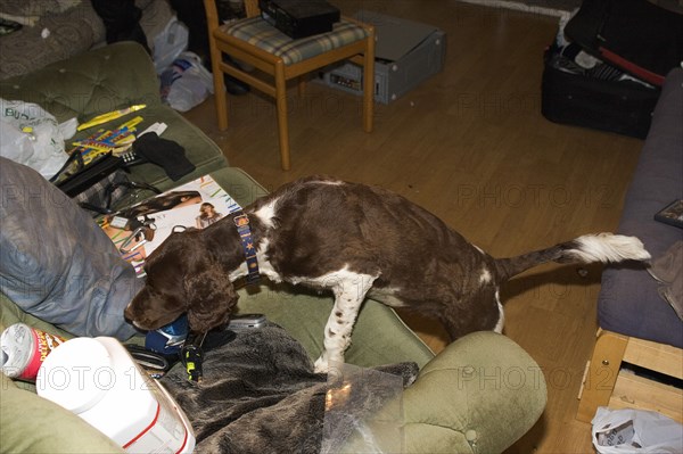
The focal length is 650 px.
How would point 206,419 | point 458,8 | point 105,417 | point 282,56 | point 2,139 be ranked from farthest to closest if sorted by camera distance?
point 458,8 → point 282,56 → point 2,139 → point 206,419 → point 105,417

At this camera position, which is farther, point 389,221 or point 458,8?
point 458,8

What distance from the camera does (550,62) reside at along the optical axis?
3.68 m

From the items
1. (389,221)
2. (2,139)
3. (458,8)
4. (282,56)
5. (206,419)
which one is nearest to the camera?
(206,419)

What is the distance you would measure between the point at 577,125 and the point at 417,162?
1.01 meters

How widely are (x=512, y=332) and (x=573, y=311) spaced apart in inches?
11.6

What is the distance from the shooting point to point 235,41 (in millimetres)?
3299

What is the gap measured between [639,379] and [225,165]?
169 centimetres

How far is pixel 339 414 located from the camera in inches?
56.5

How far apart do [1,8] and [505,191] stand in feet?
9.82

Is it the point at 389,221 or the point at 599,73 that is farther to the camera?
the point at 599,73

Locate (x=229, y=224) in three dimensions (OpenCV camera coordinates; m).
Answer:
(-0.30, -0.01, 1.76)

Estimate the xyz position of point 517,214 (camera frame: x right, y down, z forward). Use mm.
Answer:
(853, -61, 3154)

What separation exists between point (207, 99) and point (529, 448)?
2.83 m

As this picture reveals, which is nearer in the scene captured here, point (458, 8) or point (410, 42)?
point (410, 42)

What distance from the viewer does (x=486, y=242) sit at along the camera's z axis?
2982 millimetres

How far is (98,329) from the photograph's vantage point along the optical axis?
178 centimetres

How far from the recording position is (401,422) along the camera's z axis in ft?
4.44

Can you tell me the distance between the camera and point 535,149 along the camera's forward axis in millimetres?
3619

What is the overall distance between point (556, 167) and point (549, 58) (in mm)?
703

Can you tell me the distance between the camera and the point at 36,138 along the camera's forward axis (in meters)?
2.42

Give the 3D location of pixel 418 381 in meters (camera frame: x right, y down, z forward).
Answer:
(0.18, 0.35, 1.49)

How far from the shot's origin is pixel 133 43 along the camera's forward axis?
296cm
